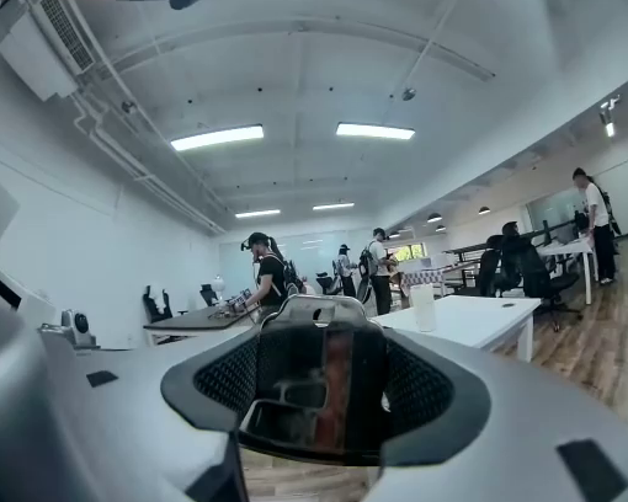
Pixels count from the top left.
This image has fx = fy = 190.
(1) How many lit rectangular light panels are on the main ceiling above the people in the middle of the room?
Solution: Four
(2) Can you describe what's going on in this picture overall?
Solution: A wide, curved view shows a bright room with white walls, a wood-look floor and several people standing at tables, some wearing dark caps or headgear and backpacks. Black office chairs are scattered around the tables. A grey and black device fills the foreground.
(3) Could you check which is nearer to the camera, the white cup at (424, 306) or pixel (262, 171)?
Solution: The white cup at (424, 306) is nearer.
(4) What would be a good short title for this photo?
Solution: Busy workroom seen through a fisheye lens
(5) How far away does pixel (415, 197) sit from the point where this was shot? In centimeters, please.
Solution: Approximately 395 centimetres.
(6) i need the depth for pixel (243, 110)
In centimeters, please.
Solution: Close to 229 centimetres.
